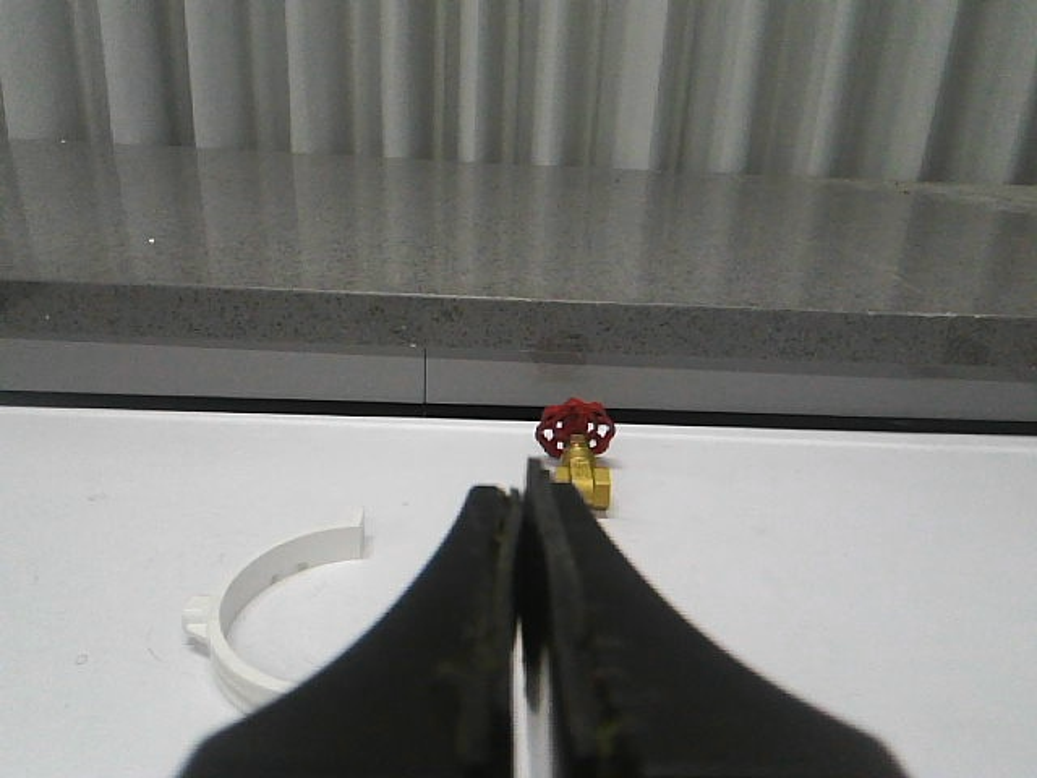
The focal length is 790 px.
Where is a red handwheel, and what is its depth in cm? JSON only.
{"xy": [577, 417], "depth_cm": 52.1}
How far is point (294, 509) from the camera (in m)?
0.48
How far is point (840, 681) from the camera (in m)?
0.36
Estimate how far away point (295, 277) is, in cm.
57.9
